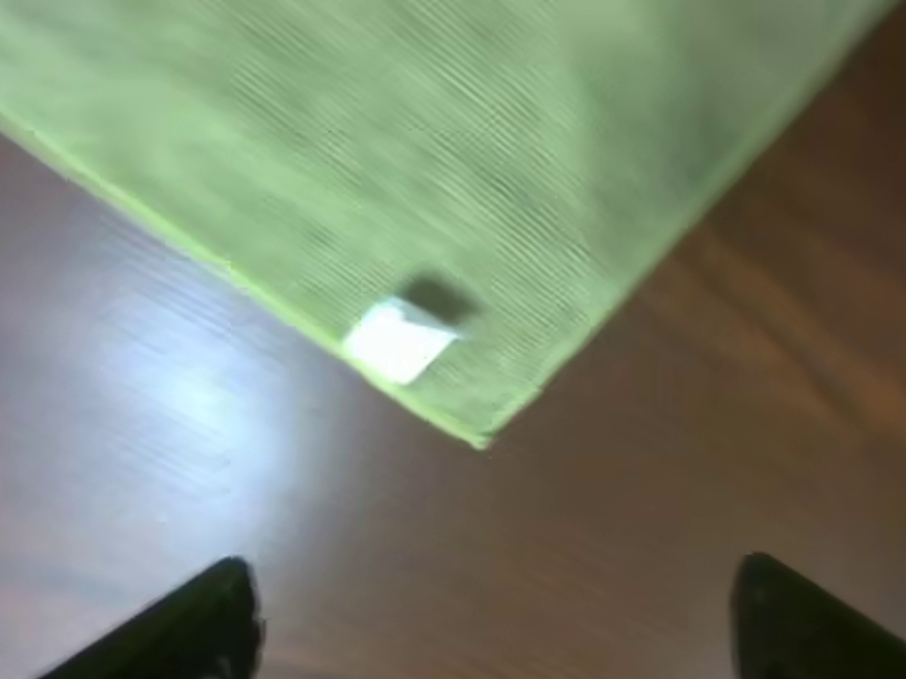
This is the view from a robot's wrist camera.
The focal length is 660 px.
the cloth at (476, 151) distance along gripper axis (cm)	12.8
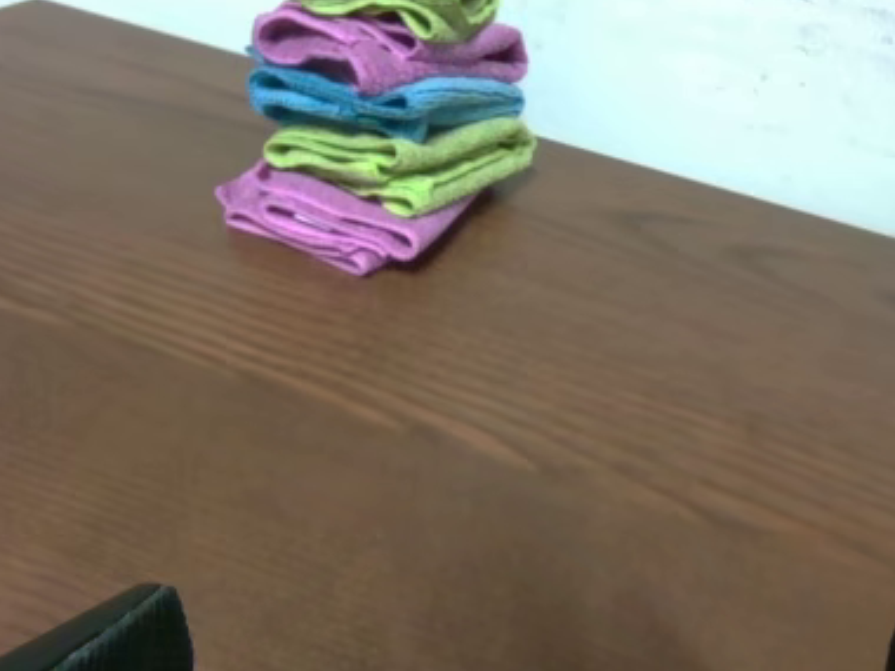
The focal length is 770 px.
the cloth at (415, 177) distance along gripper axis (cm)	35.4
